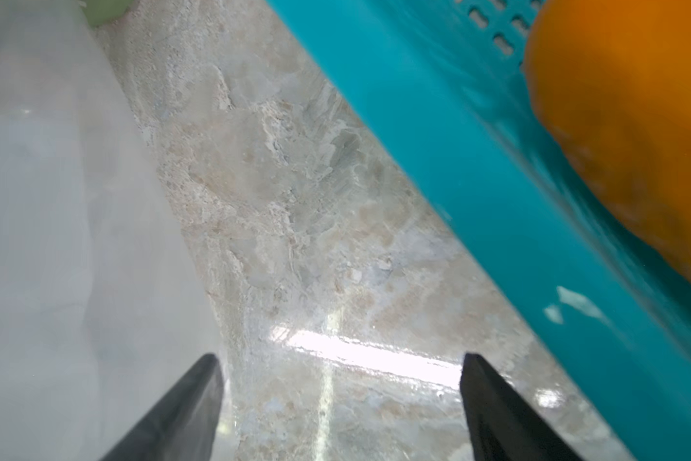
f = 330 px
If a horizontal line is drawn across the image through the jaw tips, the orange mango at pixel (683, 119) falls above it.
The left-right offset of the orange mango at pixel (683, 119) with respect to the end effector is 2.7 in to the right.
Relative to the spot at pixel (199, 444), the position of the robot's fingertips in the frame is higher.
